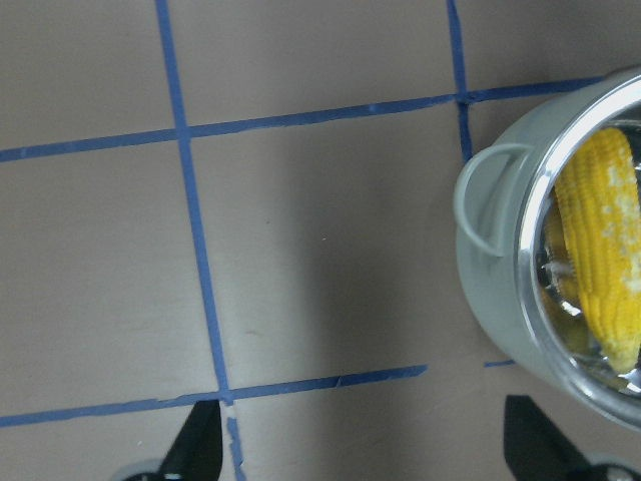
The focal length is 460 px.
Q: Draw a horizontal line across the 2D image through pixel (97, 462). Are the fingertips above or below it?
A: above
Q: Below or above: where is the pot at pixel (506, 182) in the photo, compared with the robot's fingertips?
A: above
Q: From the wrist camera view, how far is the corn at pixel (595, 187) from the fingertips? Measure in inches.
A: 10.1
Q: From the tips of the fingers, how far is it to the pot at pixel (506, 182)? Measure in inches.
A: 7.8
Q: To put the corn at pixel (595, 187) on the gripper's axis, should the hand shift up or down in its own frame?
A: up
